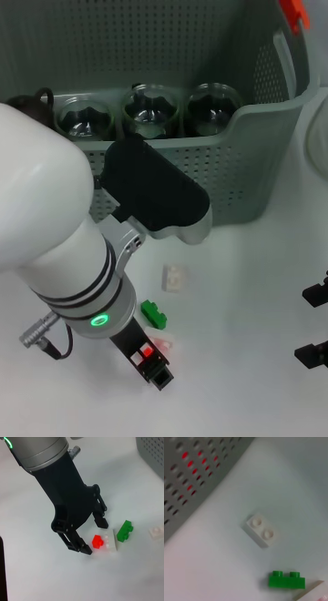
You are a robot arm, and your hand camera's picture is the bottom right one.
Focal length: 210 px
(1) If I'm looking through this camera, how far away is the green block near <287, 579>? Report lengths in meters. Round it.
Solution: The camera is 0.18 m from the green block near <287, 579>.
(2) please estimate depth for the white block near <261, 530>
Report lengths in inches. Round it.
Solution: 8 in from the camera.
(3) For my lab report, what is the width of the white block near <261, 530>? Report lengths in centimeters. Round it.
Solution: Approximately 2 cm.
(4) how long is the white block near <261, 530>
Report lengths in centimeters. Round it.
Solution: I'd say 3 cm.
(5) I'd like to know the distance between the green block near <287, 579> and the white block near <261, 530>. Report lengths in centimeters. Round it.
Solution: Around 5 cm.
